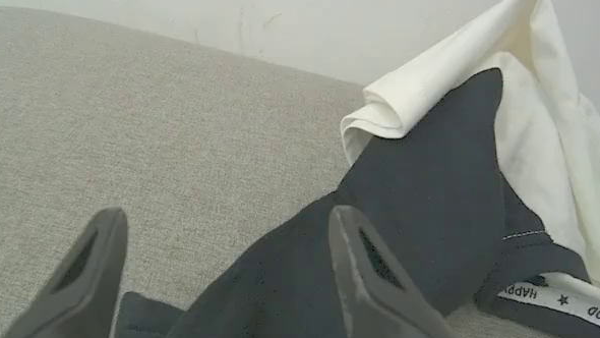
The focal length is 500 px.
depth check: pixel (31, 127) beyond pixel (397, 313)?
yes
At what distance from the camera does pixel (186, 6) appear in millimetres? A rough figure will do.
611
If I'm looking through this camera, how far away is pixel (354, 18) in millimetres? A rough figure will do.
605
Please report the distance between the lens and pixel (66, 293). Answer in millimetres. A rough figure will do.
73
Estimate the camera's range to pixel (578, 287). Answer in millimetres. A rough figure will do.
252
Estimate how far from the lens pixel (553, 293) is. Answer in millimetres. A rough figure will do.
253
